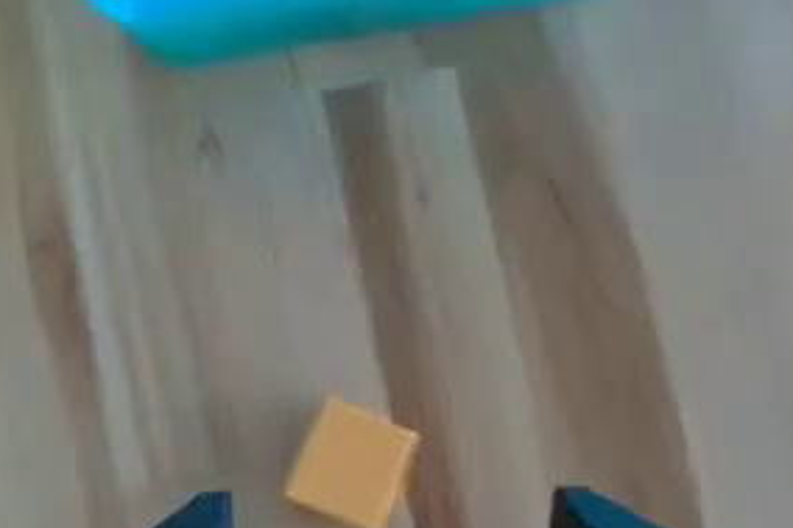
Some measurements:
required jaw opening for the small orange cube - 31 mm
